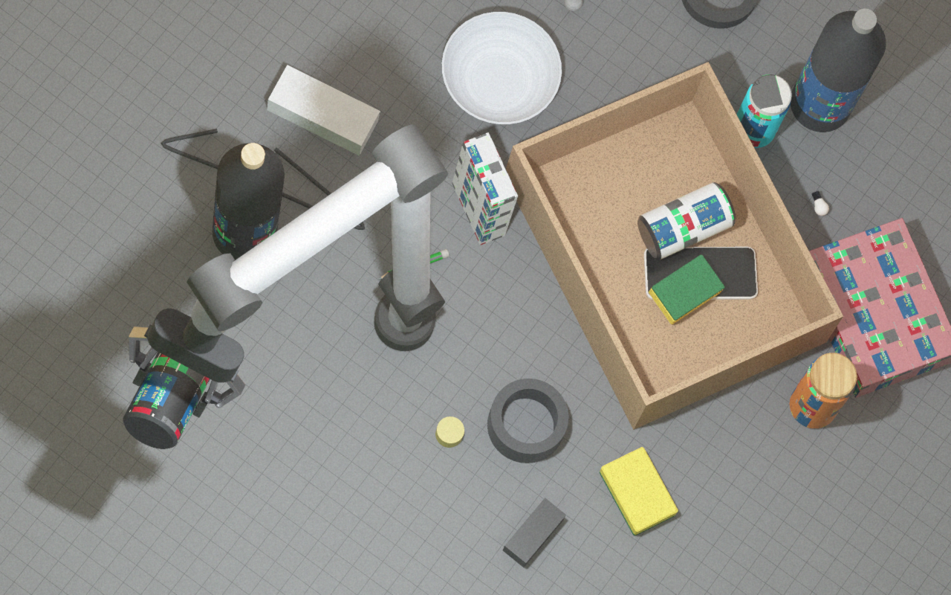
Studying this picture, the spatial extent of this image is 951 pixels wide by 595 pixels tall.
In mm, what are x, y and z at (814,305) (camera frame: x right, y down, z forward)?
(461, 11, 4819)

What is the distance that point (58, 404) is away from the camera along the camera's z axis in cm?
473.4

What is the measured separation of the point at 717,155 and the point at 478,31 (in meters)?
0.374

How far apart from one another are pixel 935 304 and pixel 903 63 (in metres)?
0.378

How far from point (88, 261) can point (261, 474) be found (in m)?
0.378

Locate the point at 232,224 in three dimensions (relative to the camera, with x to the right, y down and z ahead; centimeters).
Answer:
(-32.1, -9.7, 468.1)

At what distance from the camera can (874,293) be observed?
483.8cm

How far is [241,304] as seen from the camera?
4.112m

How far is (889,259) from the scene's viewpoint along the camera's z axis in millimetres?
4855

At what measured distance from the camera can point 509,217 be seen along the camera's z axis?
4791mm

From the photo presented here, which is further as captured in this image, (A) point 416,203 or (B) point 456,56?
(B) point 456,56

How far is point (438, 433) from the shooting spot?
4.750 m

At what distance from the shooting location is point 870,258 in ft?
15.921

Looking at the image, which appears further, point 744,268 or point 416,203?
point 744,268

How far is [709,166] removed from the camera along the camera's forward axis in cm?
492.6

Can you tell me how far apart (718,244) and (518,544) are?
1.713ft
